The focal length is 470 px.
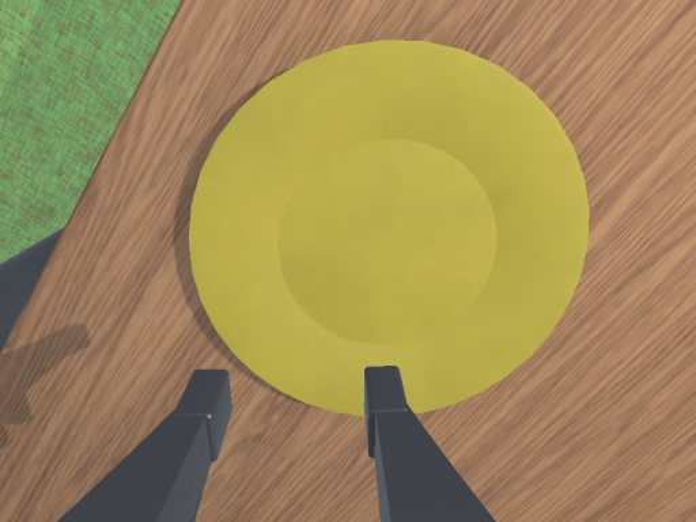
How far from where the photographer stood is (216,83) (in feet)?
0.835

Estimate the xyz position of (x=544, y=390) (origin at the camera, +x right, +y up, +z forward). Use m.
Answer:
(0.141, -0.093, 0.338)

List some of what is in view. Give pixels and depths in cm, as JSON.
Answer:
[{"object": "plate", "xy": [389, 224], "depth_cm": 28.3}]

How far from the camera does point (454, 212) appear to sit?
0.924 ft

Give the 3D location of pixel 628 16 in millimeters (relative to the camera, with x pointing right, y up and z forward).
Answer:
(148, 129, 248)

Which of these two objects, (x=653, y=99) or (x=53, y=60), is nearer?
(x=653, y=99)

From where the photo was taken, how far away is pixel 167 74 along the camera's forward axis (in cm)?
25.2

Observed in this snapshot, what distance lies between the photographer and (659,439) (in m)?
0.358

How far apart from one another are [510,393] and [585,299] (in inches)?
3.35

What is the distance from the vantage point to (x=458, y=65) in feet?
0.788

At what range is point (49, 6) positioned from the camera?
1.015 m

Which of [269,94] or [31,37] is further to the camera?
[31,37]

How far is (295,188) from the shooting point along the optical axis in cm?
27.3

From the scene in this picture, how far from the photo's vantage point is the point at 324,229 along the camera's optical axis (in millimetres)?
283

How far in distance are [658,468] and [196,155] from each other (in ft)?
1.351

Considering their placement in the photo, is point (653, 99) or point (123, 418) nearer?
point (653, 99)

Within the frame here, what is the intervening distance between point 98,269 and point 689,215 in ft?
1.211

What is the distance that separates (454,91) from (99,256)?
0.757ft
